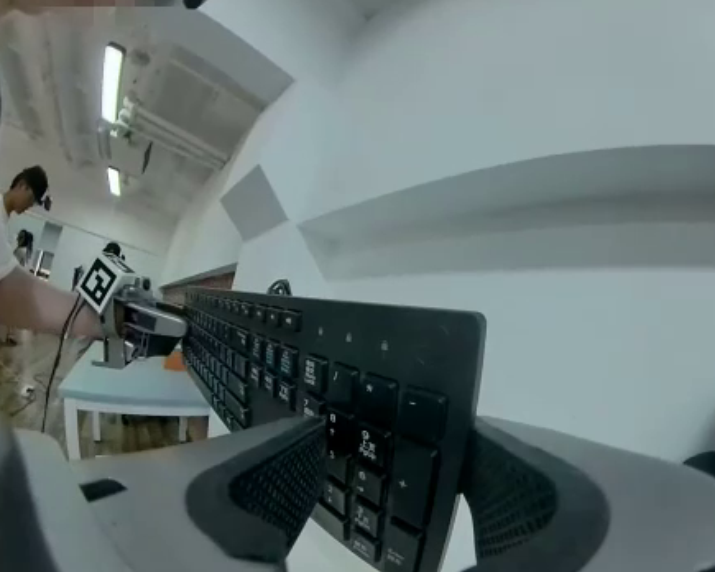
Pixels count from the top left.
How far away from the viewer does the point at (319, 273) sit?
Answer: 890 mm.
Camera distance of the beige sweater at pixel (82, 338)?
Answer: I don't see a beige sweater.
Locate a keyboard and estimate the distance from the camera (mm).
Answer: (367, 406), 99 mm
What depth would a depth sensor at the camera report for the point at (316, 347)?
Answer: 117 mm.
